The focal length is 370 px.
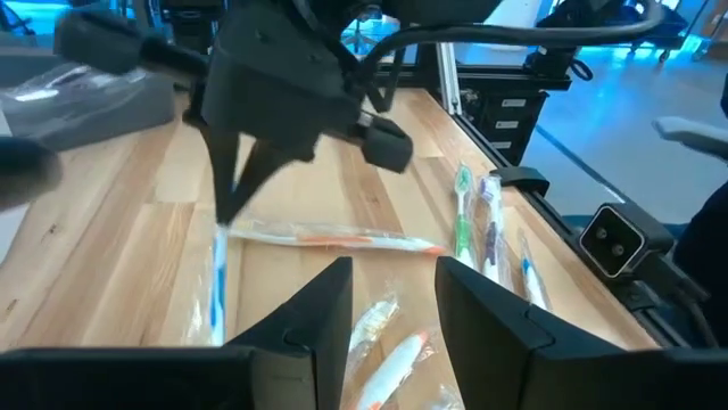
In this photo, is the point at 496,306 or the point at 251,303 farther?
the point at 251,303

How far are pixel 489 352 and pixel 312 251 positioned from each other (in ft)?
0.751

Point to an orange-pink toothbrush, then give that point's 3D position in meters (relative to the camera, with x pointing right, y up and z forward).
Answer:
[393, 359], at (0.016, -0.088, 0.215)

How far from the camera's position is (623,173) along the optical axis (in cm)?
220.8

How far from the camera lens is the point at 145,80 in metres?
0.419

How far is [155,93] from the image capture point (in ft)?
1.411

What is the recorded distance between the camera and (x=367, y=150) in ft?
0.707

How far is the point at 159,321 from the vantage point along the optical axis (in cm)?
22.9

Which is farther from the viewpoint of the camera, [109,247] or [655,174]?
[655,174]

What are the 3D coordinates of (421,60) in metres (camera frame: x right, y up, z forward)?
(0.089, 0.239, 0.595)

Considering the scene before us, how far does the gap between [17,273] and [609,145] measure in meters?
3.022

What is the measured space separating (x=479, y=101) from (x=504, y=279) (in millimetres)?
452

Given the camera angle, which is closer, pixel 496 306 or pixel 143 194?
pixel 496 306

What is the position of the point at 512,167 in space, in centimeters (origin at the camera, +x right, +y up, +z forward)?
(16.2, 4.5, 40.7)

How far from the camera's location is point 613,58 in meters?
4.571

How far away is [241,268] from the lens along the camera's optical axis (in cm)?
27.0

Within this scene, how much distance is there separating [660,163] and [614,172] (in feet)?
1.439

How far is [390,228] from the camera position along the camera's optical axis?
1.054ft
